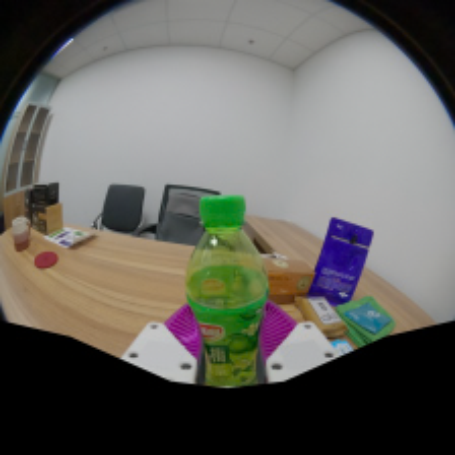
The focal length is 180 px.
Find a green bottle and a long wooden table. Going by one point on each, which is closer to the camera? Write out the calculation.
Green bottle: pixel (224, 289), depth ≈ 8.7 cm
Long wooden table: pixel (102, 275), depth ≈ 28.8 cm
Compare the depths: 8.7 < 28.8
Answer: green bottle
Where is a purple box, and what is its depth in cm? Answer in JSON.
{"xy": [342, 256], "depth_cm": 32.5}
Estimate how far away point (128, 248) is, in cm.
43.7
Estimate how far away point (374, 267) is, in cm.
59.5
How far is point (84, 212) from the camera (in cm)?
138.4
